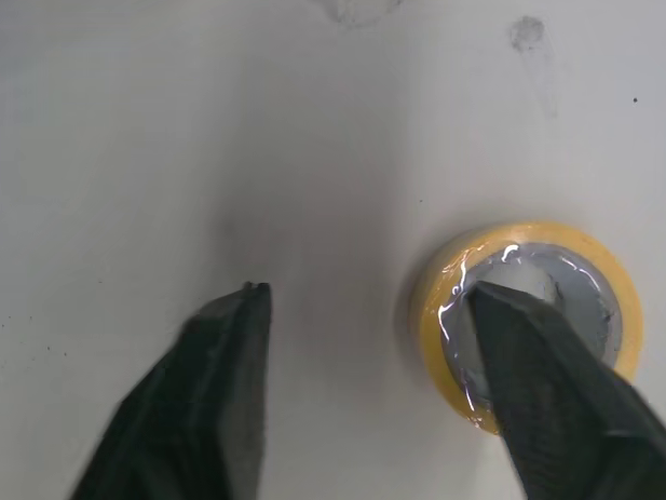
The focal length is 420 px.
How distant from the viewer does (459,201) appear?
0.106 m

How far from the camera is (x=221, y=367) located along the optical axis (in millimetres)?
64

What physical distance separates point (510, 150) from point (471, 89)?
0.018 meters

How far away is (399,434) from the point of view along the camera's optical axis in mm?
105

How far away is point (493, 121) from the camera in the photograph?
0.106 m

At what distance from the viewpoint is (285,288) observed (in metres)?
0.108

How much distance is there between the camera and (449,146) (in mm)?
106

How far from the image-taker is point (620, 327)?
9.4cm

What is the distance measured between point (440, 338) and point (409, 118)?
5.5 centimetres

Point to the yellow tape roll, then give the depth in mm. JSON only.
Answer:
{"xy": [537, 235], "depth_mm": 96}

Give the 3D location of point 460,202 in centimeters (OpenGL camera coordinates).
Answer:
(3.2, 1.2, -10.5)

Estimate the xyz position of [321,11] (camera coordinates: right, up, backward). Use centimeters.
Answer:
(-0.3, 6.0, -10.6)

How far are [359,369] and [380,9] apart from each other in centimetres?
9.1

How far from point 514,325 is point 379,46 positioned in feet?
0.245

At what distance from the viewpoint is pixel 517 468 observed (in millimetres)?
77
